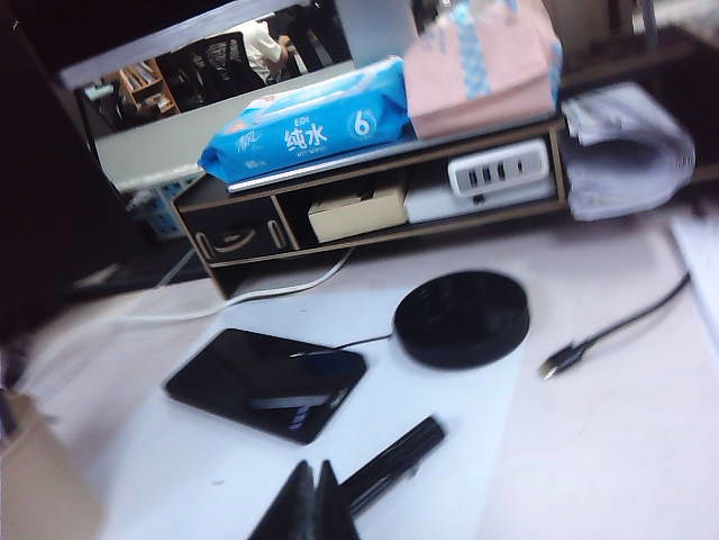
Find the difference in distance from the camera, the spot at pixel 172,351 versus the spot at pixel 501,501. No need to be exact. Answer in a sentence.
The spot at pixel 172,351 sits 24 cm further back.

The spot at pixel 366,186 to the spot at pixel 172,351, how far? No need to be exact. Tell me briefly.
Around 25 cm, point to point.

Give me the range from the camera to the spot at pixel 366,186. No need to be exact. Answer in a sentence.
I'd say 48 cm.

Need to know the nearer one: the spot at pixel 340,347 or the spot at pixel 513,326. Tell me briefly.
Should be the spot at pixel 513,326.

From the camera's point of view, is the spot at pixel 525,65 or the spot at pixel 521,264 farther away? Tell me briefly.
The spot at pixel 521,264, I'd say.

